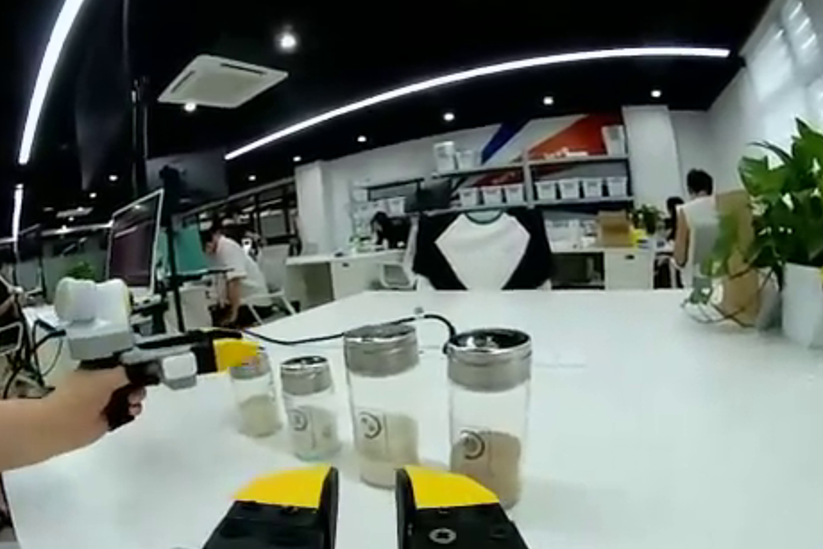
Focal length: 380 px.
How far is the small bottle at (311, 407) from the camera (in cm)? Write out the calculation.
Real size ≈ 4.4 cm
Opposite edges: (287, 412), (336, 403)
Size in pixels = √((336 - 287)² + (412 - 403)²) = 50 px
Depth = focal length · real size / size in pixels = 380 · 4.4 / 50 = 33.4 cm
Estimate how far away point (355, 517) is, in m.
0.24
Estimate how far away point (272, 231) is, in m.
5.92
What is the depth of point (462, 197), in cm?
516.1
